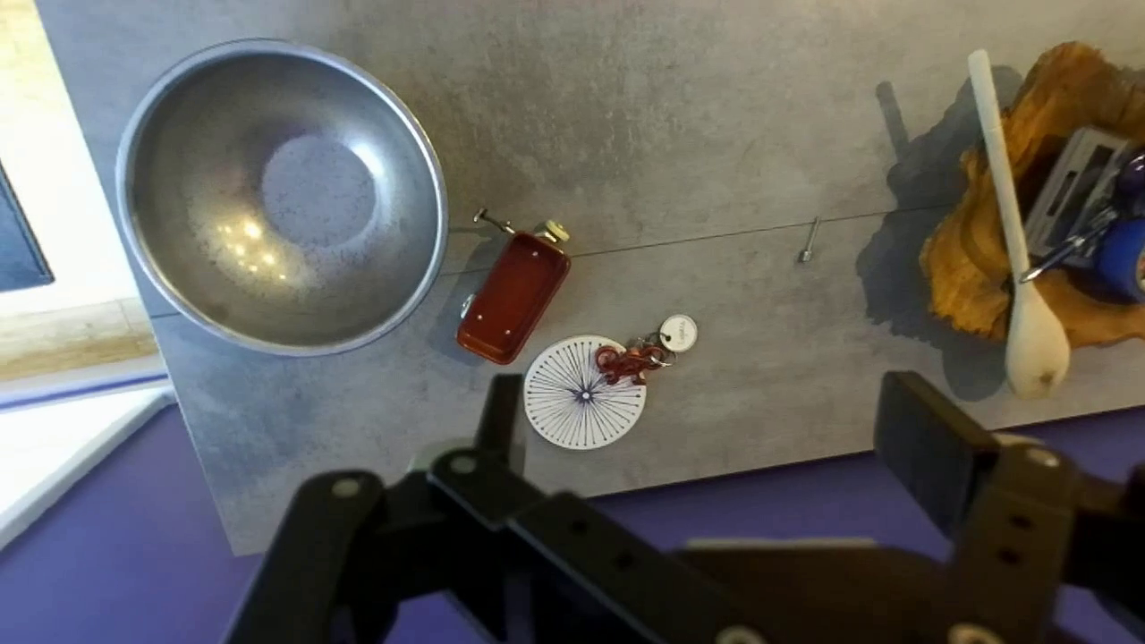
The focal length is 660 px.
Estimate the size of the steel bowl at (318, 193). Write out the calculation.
True size ≈ 19.9 cm
Opposite edges: (198, 322), (368, 75)
Size in pixels = √((368 - 198)² + (322 - 75)²) = 300 px
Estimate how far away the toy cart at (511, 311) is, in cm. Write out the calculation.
True size ≈ 10.5 cm
Opposite edges: (503, 364), (524, 230)
Size in pixels = √((524 - 503)² + (364 - 230)²) = 136 px
Distance = focal length × true size / size in pixels = 660 × 10.5 / 136 = 51.0 cm
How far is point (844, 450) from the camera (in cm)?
61.6
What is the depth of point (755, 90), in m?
0.498
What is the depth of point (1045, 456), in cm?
11.4
